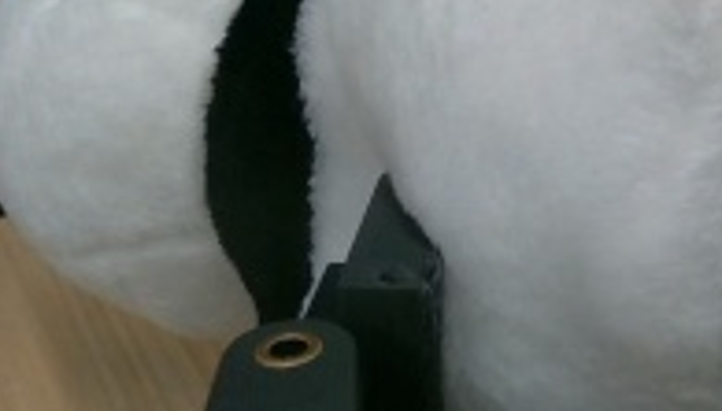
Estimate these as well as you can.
Quick one: depth of the point at [364, 224]? Answer: Approximately 8.3 cm.
What depth does the camera see the point at [675, 12] at? Answer: Roughly 6.3 cm.
is the point at [642, 275] more distant from the lens than the point at [46, 331] Answer: No
How far does the point at [527, 264] lie from the point of view of this shot? Answer: 7.8 cm, roughly.
Depth of the point at [420, 46] from the viewer? Answer: Around 7.8 cm.
Give me the range from the camera to the point at [557, 146]. Answer: The depth is 6.9 cm.
Estimate the real-world distance between the point at [642, 275] and the point at [46, 331]. Answer: Roughly 23.6 cm in a straight line.
I'm wondering how far the point at [675, 12] is from the point at [420, 46]. Answer: Looks like 2.5 cm.
